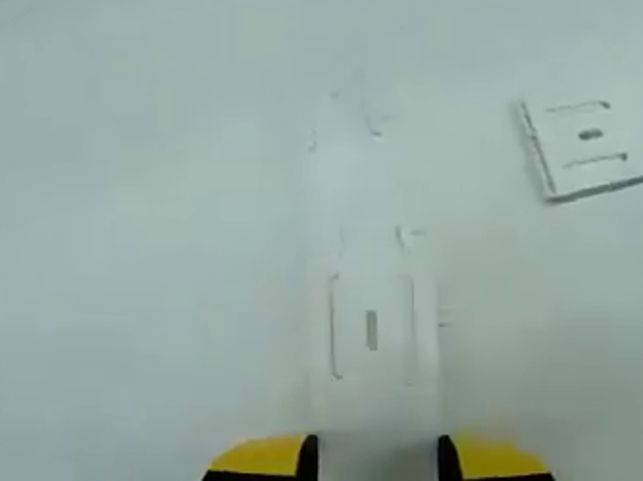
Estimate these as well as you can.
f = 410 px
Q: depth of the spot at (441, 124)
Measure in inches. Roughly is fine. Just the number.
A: 5
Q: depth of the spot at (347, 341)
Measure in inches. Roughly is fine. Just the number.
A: 5
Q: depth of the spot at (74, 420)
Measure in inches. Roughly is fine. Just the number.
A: 5
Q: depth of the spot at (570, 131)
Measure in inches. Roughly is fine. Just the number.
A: 5
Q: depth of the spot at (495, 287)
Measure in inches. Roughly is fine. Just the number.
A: 5
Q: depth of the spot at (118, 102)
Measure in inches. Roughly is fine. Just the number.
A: 6
